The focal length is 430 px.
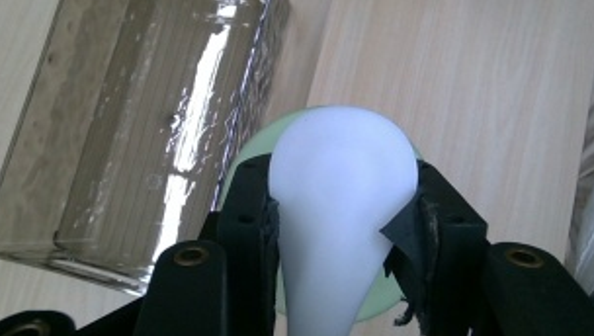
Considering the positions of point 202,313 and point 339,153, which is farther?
point 339,153

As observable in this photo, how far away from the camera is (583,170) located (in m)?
0.372

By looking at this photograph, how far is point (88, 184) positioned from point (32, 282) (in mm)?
94

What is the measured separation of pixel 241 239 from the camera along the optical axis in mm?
77

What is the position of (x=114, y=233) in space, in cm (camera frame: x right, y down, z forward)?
(-15.4, 5.5, 35.6)

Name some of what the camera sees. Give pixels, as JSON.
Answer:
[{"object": "clear bin", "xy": [145, 100]}]

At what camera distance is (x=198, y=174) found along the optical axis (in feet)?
1.174

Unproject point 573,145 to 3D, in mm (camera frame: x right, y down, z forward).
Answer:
(219, -18, 334)

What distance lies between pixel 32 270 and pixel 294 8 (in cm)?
31.9

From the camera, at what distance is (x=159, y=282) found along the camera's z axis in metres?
0.064

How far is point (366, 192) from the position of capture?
0.295 feet

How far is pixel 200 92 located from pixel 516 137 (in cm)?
26.5

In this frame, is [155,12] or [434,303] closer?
[434,303]

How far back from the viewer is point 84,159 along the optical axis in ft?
1.209

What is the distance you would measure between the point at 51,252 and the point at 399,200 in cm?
33.1

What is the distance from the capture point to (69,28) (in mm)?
323

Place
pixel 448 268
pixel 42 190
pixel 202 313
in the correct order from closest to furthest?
pixel 202 313
pixel 448 268
pixel 42 190

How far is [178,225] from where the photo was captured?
35.3 cm
